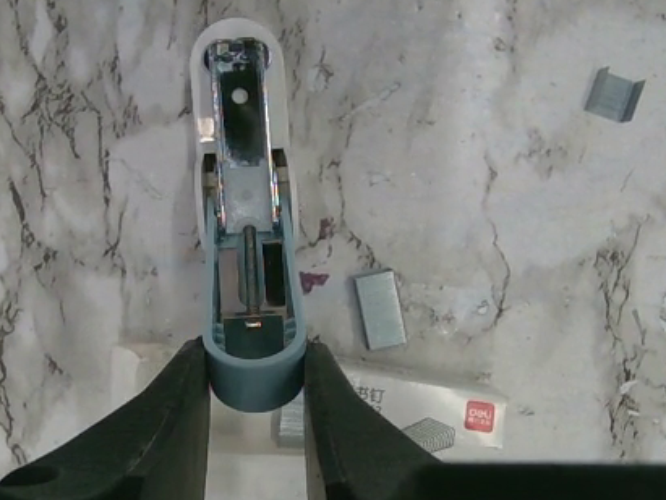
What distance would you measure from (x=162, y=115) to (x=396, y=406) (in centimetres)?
11.2

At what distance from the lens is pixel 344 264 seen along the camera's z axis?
20.2cm

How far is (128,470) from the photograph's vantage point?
75 millimetres

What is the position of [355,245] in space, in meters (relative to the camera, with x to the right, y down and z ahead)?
(0.007, -0.001, 0.202)

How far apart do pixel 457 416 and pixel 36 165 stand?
0.147 metres

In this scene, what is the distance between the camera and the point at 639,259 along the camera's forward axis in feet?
0.700

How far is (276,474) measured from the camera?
0.206 metres

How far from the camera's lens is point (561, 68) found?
20.4 centimetres

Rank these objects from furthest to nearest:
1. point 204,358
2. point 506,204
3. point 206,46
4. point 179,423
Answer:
point 506,204 → point 206,46 → point 204,358 → point 179,423

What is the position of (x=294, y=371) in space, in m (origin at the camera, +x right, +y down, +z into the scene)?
(-0.008, 0.026, 0.134)

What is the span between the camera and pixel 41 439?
0.195m

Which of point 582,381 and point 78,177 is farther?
point 582,381

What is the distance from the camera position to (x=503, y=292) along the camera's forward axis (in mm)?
209

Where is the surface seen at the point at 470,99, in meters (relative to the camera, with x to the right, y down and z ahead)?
(0.042, -0.046, 0.202)

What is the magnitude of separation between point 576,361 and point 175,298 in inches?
5.22

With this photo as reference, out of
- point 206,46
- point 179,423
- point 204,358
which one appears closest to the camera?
point 179,423

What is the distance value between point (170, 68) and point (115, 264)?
0.062 meters

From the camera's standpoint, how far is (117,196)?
191 mm

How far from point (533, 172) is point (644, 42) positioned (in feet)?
0.171

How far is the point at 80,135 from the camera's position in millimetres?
188

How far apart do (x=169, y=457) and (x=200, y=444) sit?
0.089 ft

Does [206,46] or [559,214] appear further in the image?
[559,214]

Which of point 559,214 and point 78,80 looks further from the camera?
point 559,214
